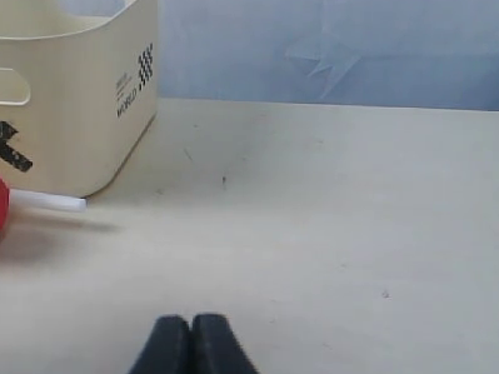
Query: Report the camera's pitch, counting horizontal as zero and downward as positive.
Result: approx. 31 degrees
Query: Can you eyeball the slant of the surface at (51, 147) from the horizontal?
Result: approx. 86 degrees
